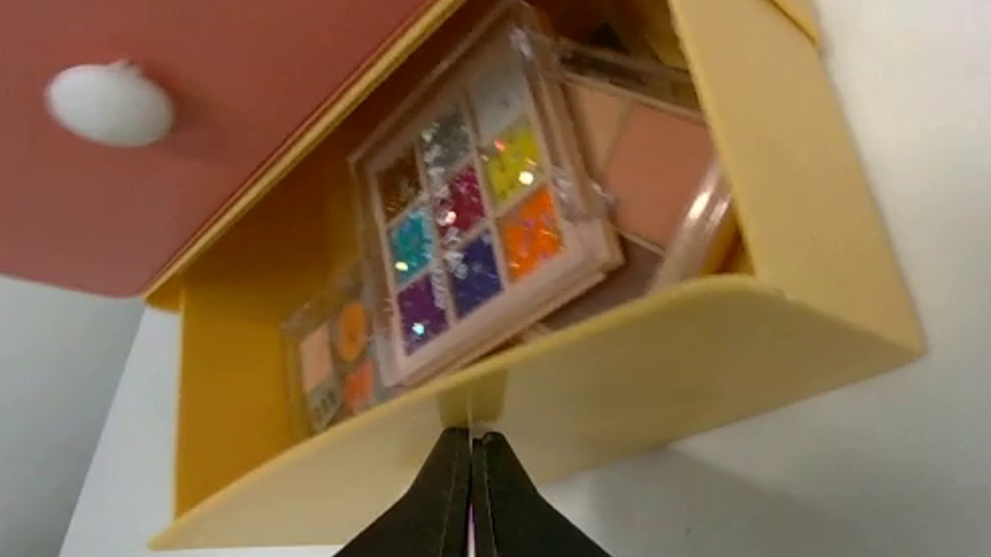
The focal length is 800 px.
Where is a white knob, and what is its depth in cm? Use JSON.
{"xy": [109, 103], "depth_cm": 15.8}
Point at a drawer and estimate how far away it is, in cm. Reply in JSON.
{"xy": [778, 323], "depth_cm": 10.8}
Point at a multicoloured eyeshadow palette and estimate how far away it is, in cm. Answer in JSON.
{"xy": [477, 216], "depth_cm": 18.4}
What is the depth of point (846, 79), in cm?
15.9
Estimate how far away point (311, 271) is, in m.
0.275
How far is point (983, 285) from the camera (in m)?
0.132
